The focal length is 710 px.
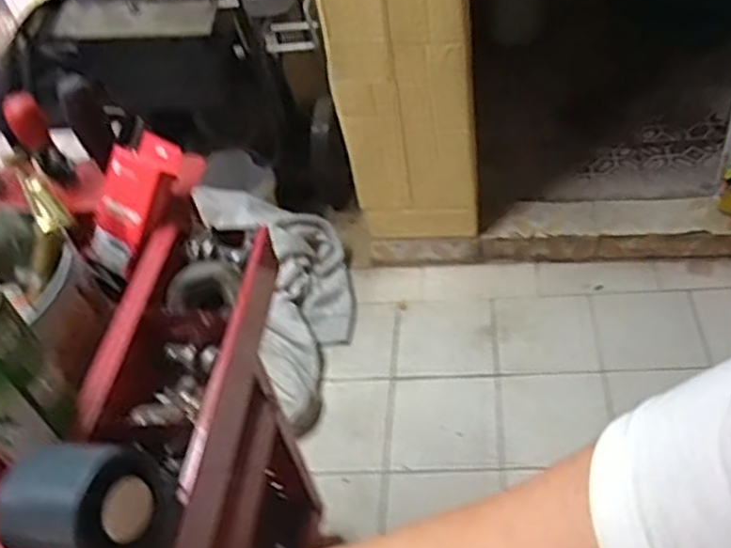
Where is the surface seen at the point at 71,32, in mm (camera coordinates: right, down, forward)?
(-511, -427, 1315)

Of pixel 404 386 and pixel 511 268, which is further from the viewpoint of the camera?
pixel 511 268

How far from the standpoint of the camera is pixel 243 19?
1.331 meters

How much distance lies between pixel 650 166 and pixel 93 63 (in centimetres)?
126.9

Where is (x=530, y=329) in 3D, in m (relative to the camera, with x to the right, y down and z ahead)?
(0.345, 0.115, 1.448)

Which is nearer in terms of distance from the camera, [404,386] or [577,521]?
[577,521]

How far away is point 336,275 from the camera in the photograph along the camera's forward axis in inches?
62.01

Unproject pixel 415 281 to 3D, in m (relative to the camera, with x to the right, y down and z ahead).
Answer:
(0.115, 0.016, 1.568)

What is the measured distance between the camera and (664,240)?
149.8 centimetres

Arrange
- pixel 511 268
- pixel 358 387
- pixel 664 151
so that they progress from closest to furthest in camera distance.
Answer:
pixel 358 387
pixel 511 268
pixel 664 151

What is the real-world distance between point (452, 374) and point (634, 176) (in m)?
0.705

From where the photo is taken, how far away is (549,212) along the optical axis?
61.91 inches

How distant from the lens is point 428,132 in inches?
53.74

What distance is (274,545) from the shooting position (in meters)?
1.108

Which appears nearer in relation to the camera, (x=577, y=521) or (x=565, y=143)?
(x=577, y=521)

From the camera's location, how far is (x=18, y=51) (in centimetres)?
137.2

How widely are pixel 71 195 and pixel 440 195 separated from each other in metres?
0.902

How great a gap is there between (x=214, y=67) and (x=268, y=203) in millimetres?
338

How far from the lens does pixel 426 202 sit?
1496 millimetres

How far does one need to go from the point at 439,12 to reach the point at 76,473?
100.9cm

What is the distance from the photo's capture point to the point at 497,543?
0.935 feet

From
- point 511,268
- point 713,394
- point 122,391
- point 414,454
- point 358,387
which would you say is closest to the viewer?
point 713,394

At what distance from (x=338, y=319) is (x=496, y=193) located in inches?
21.17
